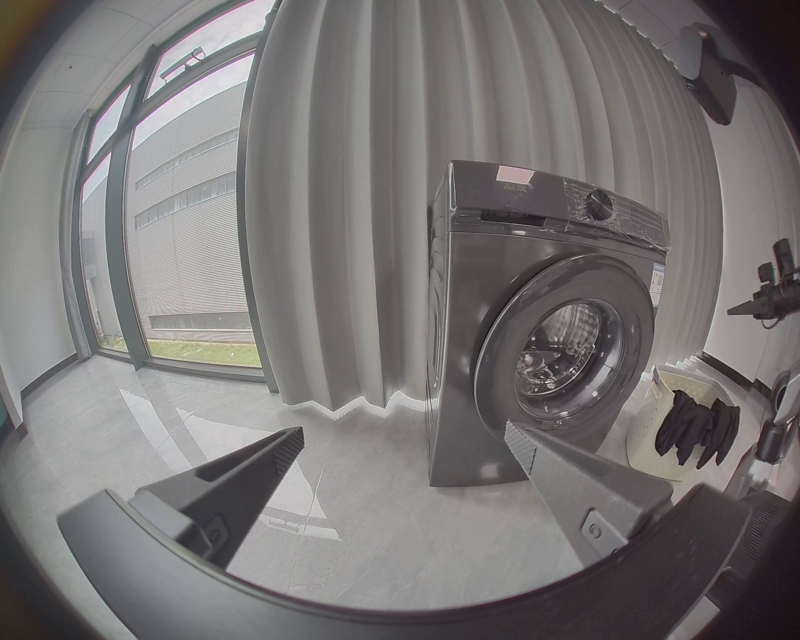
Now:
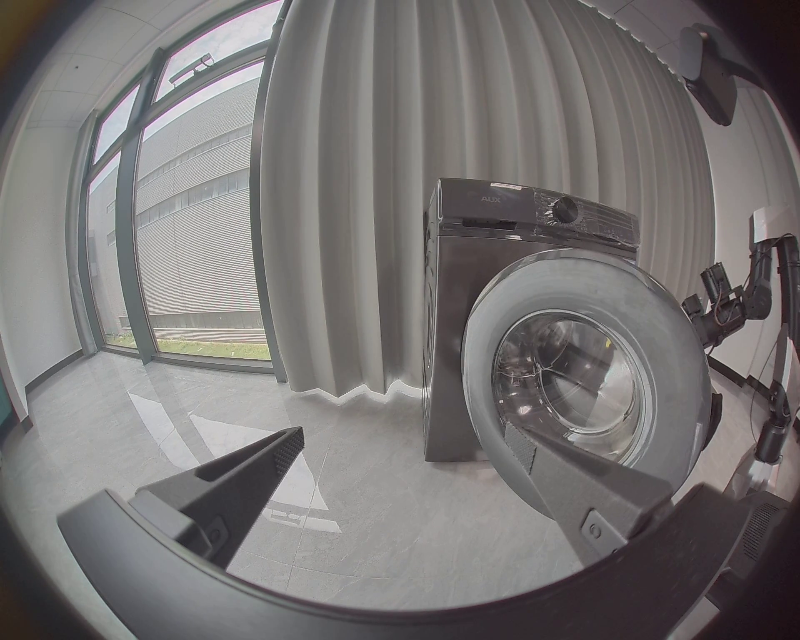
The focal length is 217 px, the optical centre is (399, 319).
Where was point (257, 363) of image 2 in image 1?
[249, 371]
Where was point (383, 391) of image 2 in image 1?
[382, 405]
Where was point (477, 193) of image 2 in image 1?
[498, 181]
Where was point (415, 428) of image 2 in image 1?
[418, 447]
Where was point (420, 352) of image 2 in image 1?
[423, 363]
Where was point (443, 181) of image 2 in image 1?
[458, 166]
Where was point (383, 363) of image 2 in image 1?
[383, 374]
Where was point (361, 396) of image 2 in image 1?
[358, 409]
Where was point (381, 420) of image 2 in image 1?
[381, 437]
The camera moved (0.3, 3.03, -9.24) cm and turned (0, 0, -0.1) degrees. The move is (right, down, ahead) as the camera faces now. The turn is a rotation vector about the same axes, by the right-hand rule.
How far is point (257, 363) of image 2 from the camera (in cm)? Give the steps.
In image 1: (249, 371)
Lens distortion: too large to triangulate
Depth ≈ 123.4 cm
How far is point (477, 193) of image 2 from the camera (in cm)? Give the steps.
In image 1: (498, 181)
Lens distortion: too large to triangulate
Depth ≈ 39.6 cm
